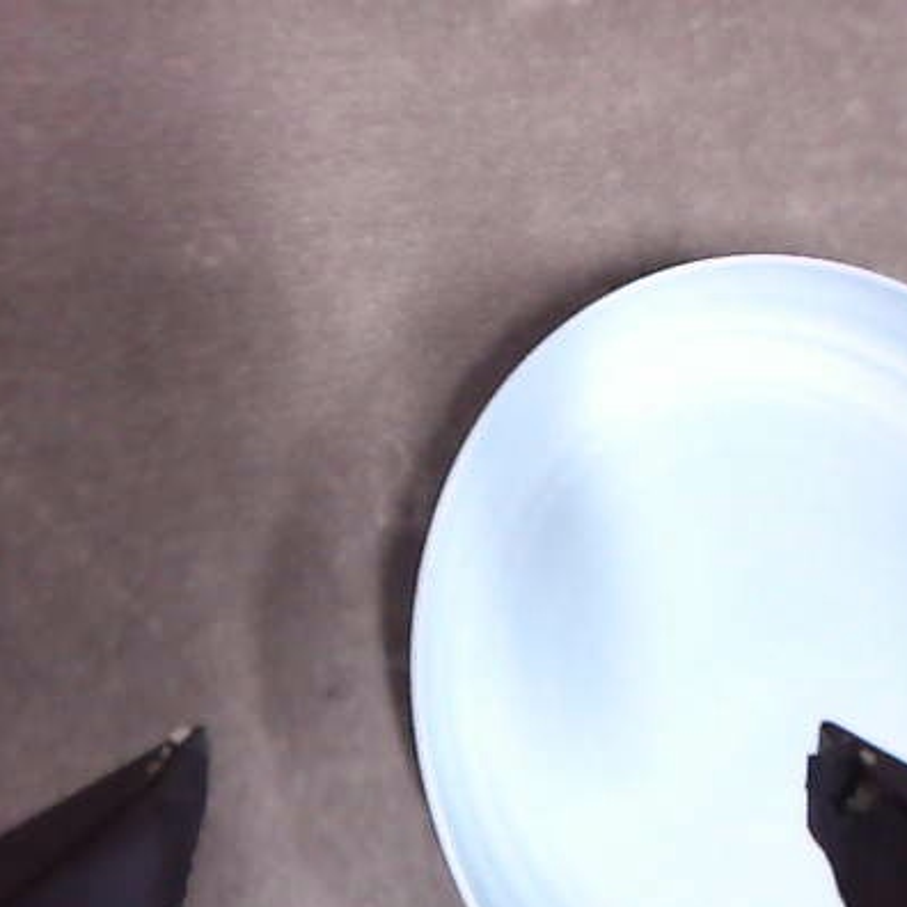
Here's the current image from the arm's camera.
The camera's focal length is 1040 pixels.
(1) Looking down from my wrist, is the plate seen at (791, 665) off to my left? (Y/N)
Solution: N
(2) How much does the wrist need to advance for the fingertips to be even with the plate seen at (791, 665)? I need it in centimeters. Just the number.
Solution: 12.1
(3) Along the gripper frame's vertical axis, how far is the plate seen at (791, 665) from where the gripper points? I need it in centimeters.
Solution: down: 4.7
